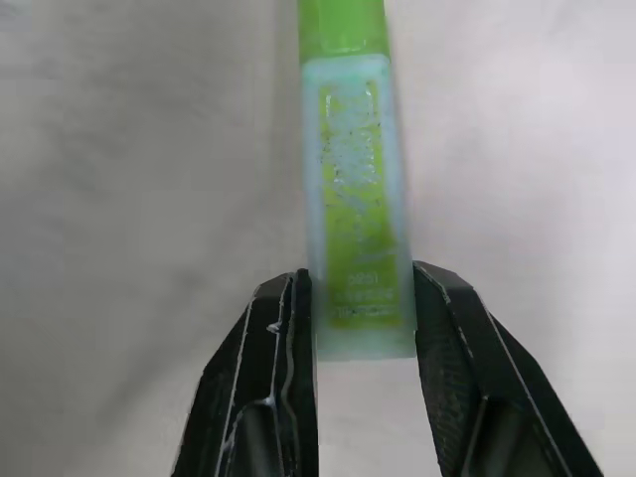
Tell me the distance from the camera to the point at (472, 198).
Answer:
Roughly 11.9 cm.
Range to the point at (354, 252)?
Answer:
That's 8.8 cm.
The point at (233, 373) is how far from the point at (224, 89)?
Answer:
My estimate is 9.0 cm.
Depth comparison between the point at (233, 373) and the point at (338, 258): which is farther?
Answer:
The point at (338, 258) is further.
Distance from camera to the point at (224, 89): does it exceed 20 cm? Reply YES or NO.
Answer:
NO
